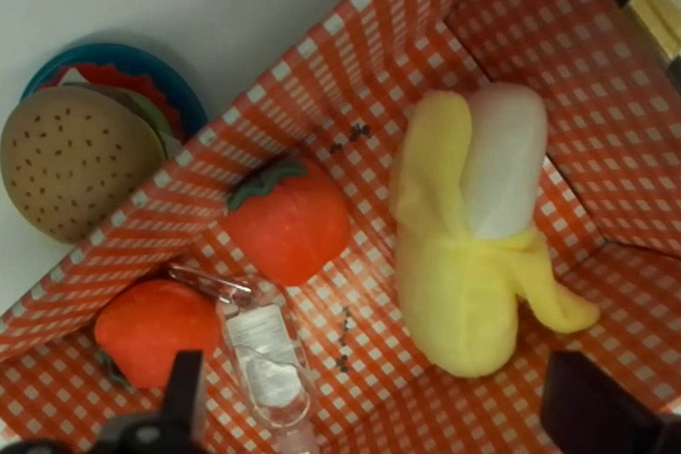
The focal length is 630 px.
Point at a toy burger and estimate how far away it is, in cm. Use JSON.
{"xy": [106, 116], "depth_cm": 24.3}
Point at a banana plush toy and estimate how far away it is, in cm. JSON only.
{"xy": [474, 264], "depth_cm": 24.2}
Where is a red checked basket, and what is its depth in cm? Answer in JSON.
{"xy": [668, 244], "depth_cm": 25.0}
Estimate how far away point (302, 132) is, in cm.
27.3
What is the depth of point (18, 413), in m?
0.255
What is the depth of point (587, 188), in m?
0.271
